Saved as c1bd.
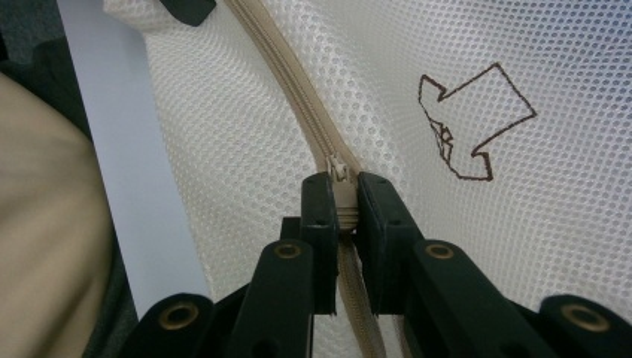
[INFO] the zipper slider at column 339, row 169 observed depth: 0.10m
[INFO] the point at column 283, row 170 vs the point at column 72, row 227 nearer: The point at column 283, row 170
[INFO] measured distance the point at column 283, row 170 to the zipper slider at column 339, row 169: 0.02m
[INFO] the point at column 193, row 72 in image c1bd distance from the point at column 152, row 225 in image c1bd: 0.08m
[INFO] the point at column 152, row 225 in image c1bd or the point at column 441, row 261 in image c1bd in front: The point at column 441, row 261 in image c1bd
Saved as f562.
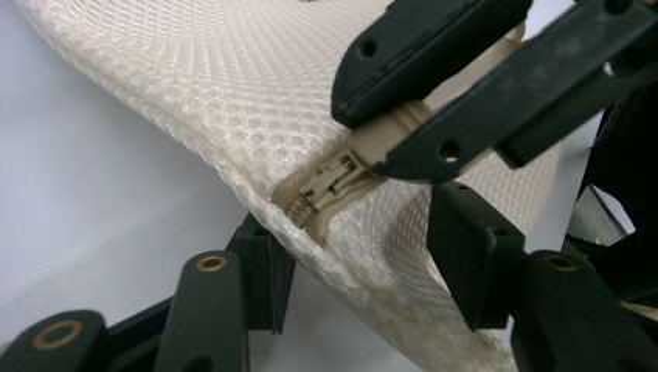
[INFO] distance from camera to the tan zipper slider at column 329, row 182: 0.08m
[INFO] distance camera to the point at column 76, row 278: 0.09m
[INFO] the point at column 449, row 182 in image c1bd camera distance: 0.17m
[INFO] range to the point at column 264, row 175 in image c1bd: 0.11m
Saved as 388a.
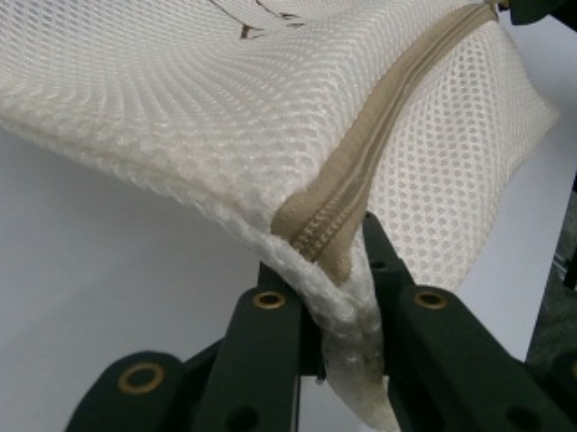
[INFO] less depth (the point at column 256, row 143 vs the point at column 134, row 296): The point at column 256, row 143
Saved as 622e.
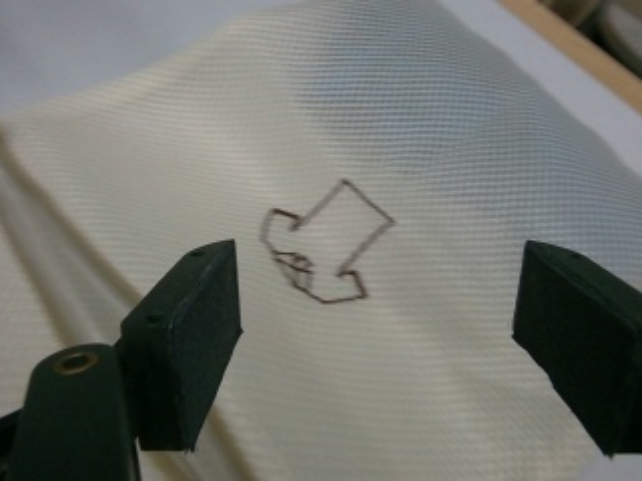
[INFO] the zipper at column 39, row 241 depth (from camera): 0.18m
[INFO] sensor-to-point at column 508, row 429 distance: 0.18m
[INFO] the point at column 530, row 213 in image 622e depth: 0.21m
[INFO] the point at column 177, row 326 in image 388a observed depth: 0.12m
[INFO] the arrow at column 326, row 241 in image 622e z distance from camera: 0.21m
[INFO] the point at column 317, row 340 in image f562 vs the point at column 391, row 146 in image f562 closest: The point at column 391, row 146 in image f562
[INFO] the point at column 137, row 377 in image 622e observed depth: 0.07m
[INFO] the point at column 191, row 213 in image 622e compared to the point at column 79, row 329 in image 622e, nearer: The point at column 79, row 329 in image 622e
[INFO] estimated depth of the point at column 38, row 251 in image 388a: 0.12m
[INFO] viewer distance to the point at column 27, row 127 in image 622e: 0.22m
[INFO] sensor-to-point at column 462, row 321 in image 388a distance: 0.06m
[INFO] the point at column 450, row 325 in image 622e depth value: 0.20m
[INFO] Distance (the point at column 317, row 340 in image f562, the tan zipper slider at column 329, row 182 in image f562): 0.06m
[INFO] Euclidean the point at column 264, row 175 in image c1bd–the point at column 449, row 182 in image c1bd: 0.10m
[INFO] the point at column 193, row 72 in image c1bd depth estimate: 0.15m
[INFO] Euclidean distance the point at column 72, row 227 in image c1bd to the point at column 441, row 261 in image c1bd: 0.25m
